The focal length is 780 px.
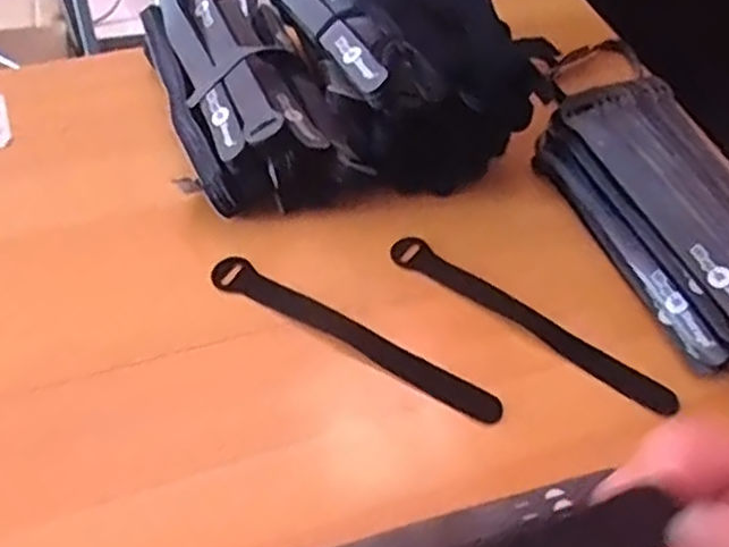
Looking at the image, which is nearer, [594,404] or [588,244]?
[594,404]

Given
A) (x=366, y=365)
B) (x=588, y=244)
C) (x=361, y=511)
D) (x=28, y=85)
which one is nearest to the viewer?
(x=361, y=511)

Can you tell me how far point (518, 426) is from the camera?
0.437 metres

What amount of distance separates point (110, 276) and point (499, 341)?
0.246 m

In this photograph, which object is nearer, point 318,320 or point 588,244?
point 318,320

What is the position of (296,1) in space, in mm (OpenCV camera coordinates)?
(-50, -199, 576)

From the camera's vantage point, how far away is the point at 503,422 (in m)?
0.439

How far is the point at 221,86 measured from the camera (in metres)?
0.530

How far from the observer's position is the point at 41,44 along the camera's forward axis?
112.1 centimetres

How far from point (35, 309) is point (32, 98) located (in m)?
0.202

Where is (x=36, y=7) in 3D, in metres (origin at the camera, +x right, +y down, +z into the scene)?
(-0.491, -0.398, 1.176)

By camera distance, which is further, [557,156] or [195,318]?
[557,156]

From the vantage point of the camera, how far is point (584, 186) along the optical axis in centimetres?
52.7

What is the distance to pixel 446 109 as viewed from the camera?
48.7cm

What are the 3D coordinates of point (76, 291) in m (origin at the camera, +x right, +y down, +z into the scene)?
(-0.178, 0.011, 0.480)

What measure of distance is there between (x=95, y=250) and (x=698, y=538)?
0.402 m

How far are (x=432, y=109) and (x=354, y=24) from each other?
9.8 cm

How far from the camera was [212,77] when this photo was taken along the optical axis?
53.8 cm

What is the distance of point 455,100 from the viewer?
48.2cm

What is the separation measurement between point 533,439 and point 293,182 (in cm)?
22.2

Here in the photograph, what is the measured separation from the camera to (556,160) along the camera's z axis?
543mm

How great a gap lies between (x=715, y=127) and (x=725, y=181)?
1.268 m

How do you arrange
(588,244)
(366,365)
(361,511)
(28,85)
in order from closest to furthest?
(361,511), (366,365), (588,244), (28,85)
